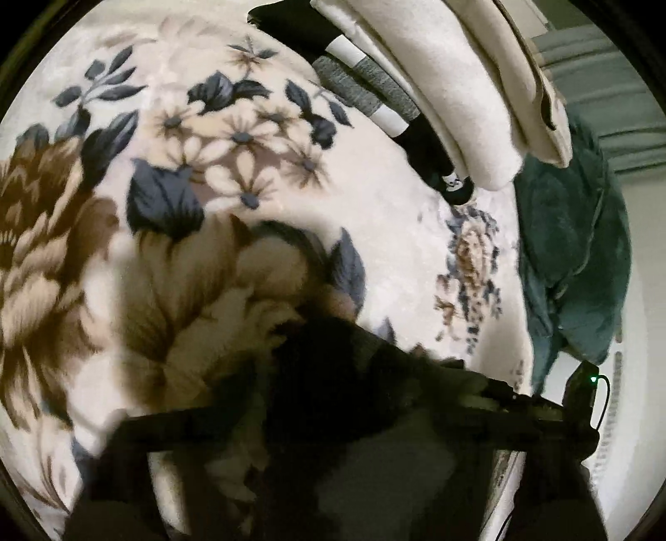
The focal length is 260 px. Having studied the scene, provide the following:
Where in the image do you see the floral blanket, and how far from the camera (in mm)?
[233,137], 124 mm

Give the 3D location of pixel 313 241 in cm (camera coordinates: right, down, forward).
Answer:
(-1.3, -2.4, 15.6)

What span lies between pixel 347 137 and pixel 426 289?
0.153 metres

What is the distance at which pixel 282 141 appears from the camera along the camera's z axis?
145mm

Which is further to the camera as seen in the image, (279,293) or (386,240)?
(386,240)

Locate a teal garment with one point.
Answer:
(575, 258)

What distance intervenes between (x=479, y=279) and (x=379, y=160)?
0.687 feet

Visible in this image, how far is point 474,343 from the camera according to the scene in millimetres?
279

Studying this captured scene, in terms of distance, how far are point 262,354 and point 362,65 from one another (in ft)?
0.746

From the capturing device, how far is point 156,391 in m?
0.092

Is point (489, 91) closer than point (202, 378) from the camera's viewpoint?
No

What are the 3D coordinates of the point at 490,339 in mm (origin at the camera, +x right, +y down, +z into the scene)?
(225, 84, 308)

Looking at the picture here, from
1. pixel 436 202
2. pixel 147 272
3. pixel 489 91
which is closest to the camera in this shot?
pixel 147 272

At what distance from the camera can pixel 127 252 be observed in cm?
8.9

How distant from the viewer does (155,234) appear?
3.89 inches

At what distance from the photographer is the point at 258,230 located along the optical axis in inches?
5.25

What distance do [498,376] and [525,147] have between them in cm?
34.7

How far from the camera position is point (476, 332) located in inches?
11.19

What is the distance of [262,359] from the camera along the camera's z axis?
0.427 ft
